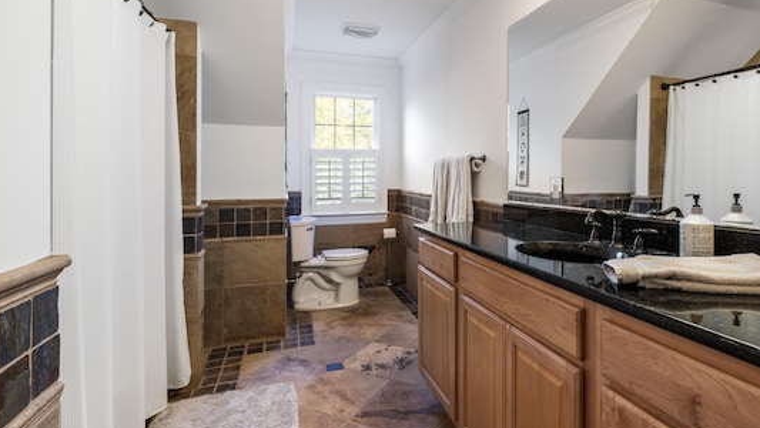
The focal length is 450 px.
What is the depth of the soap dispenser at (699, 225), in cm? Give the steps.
Endpoints: (696, 193), (696, 256)
Actual span: about 18.1 cm
Span in the image = 256 - 193 = 63 px
Distance = focal length * actual span / span in the image = 450 * 18.1 / 63 = 129.3 cm
